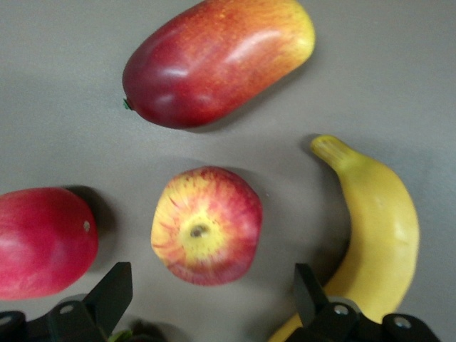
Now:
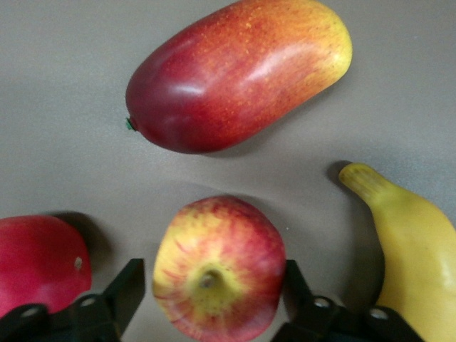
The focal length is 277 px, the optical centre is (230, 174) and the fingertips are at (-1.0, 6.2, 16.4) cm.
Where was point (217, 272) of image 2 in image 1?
[205, 225]
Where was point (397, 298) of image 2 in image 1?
[359, 247]
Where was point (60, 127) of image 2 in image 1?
[66, 110]
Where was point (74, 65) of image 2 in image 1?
[76, 55]
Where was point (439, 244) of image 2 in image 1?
[391, 200]
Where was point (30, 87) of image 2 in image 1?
[38, 76]
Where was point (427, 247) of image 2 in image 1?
[381, 203]
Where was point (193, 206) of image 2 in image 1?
[185, 173]
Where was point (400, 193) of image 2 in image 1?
[361, 159]
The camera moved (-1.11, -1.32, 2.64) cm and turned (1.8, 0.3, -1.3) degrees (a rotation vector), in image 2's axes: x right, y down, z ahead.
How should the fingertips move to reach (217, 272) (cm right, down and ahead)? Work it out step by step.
In image 1: (205, 225)
Lens distortion: small
Without the rotation = (205, 225) rotated by (-1.8, -0.3, 1.3) degrees = (202, 233)
Parallax in y = 233 - 272 = -39 px
Pixels from centre = 233 - 174 = 59 px
Depth = (focal length * move down - pixels from centre * move ahead) / parallax = (277 * (-1.32) - 59 * 2.64) / (-39) = (-365.64 - 155.76) / (-39) = -521.4 / (-39) = 13.4 cm
Right of the camera = (x - centre x) * depth / focal length = (217 - 230) * 13.4 / 277 = -0.6 cm
Down from the camera = (y - centre y) * depth / focal length = (272 - 174) * 13.4 / 277 = 4.7 cm
From the fingertips = (right, down, depth) - fingertips = (-0.6, 4.7, 13.4) - (-1.0, 6.2, 16.4) = (0.4, -1.5, -3.0) cm
Between the fingers? maybe
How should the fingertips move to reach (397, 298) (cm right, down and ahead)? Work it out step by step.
In image 1: (359, 247)
Lens distortion: small
Without the rotation = (359, 247) rotated by (-1.8, -0.3, 1.3) degrees = (357, 259)
Parallax in x = 357 - 397 = -40 px
Pixels from centre = 357 - 230 = 127 px
Depth = (focal length * move right - pixels from centre * move ahead) / parallax = (277 * (-1.11) - 127 * 2.64) / (-40) = (-307.47 - 335.28) / (-40) = -642.75 / (-40) = 16.1 cm
Right of the camera ~ 9.9 cm
Down from the camera ~ 7.3 cm
From the fingertips = (right, down, depth) - fingertips = (9.9, 7.3, 16.1) - (-1.0, 6.2, 16.4) = (10.9, 1.1, -0.3) cm
Between the fingers? no
